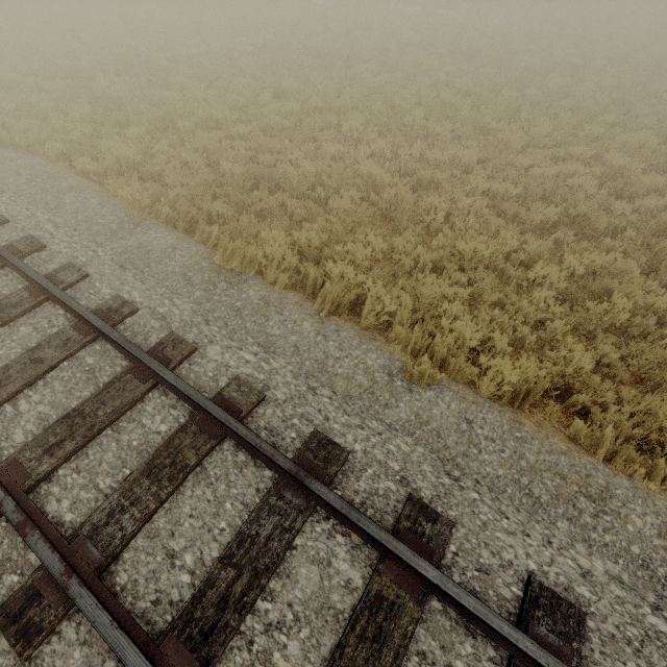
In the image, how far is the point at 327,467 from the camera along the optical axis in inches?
124

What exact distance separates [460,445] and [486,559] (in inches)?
40.7

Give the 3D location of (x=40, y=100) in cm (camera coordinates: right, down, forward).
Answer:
(-788, -626, 896)

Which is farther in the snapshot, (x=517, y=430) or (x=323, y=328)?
(x=323, y=328)

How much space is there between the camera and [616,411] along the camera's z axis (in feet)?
13.7

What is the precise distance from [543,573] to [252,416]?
2910 mm

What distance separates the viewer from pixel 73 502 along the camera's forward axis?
293 cm

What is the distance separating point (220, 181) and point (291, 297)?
170 inches

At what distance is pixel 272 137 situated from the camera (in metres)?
9.15

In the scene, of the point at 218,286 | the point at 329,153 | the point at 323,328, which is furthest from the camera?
the point at 329,153

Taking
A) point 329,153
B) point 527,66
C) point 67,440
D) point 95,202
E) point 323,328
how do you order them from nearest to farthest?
point 67,440
point 323,328
point 95,202
point 329,153
point 527,66

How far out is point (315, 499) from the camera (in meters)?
2.96

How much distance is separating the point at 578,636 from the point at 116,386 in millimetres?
4620

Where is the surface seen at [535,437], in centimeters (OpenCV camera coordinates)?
(223, 115, 369)

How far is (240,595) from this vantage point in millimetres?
2539

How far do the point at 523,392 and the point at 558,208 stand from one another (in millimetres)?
4652

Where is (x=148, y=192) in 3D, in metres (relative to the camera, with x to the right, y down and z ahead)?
(-3.70, -2.83, 6.68)

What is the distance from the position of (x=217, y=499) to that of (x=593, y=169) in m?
10.7

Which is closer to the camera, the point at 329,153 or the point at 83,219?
the point at 83,219

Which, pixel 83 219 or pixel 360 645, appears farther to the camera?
pixel 83 219

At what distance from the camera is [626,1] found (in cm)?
2786

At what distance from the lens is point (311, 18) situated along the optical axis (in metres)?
17.2

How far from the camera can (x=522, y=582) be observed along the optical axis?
2.72 metres
